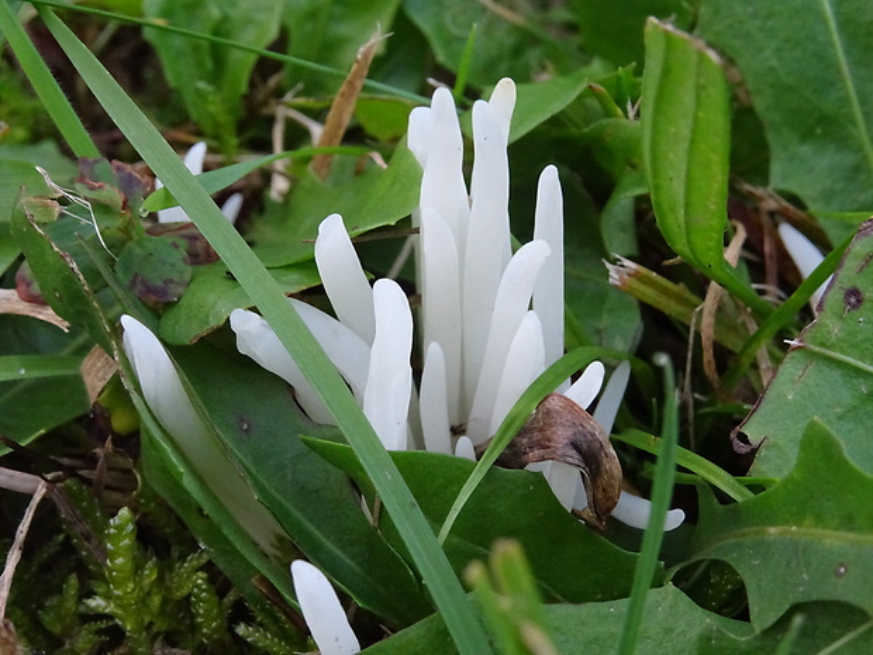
Find the depth of the withered leaf fragment near (570, 448).
A. 10.0 centimeters
B. 23.8 centimeters
C. 15.4 centimeters
D. 36.6 centimeters
C.
Give the depth of the spot at pixel (216, 342) relative to the camera.
A. 28.1 centimeters
B. 10.3 centimeters
C. 17.0 centimeters
C.
What's the range from the camera to the spot at pixel (486, 326)?
A. 35.7 centimeters
B. 16.4 centimeters
B.
How far into the scene is the grass blade near (518, 423), counting from the camera?
A. 15.3 centimeters
B. 26.3 centimeters
C. 45.1 centimeters
A.
